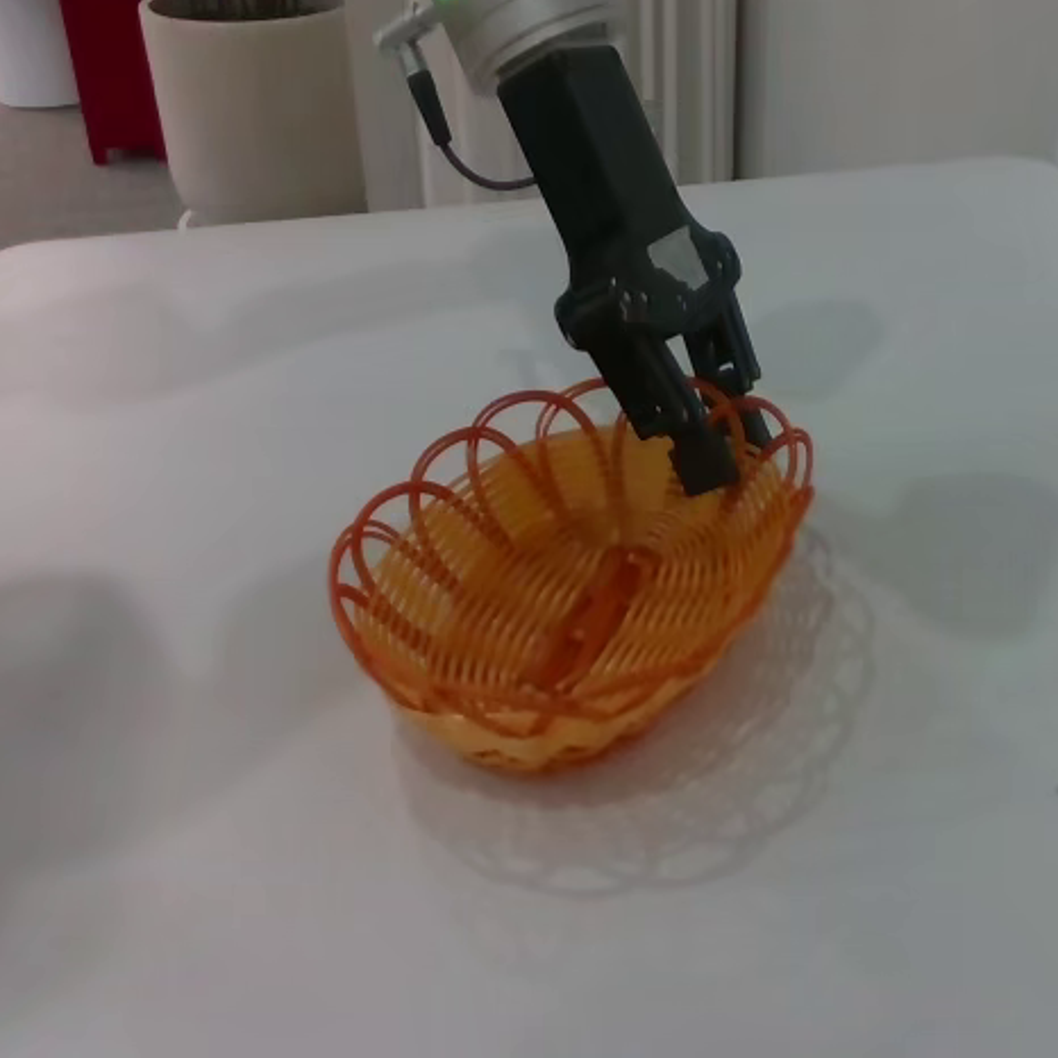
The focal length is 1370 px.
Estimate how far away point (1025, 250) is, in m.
0.680
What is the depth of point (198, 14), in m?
2.011
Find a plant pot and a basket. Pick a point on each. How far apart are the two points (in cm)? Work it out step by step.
Plant pot: at (248, 85), depth ≈ 179.1 cm
Basket: at (557, 593), depth ≈ 43.1 cm
Gap across the image ≈ 76.6 cm
Depth gap = 179.1 - 43.1 = 136.0 cm
Straight-line distance = √(gap across the image² + depth gap²) = √(76.6² + 136.0²) = 156.1 cm
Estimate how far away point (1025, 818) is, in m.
0.352
